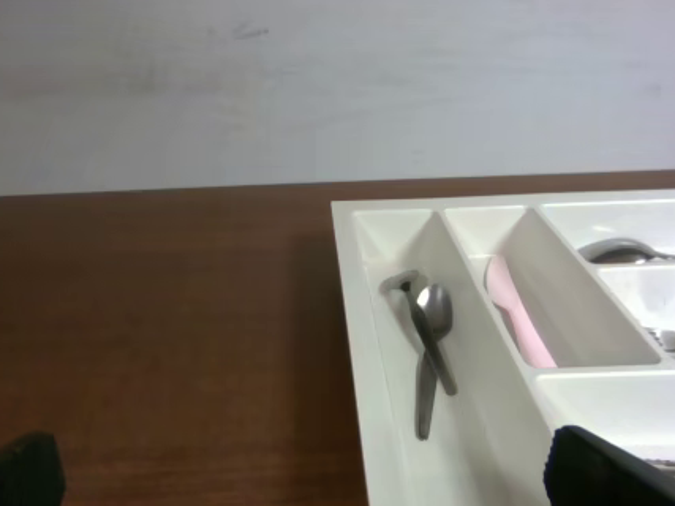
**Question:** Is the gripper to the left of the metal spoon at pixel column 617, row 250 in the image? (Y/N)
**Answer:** Y

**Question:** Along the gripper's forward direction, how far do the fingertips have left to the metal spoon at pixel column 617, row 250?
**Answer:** About 34.1 centimeters

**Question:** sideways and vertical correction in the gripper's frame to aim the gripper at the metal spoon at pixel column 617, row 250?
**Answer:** Right: 27.1 centimeters / down: 10.6 centimeters

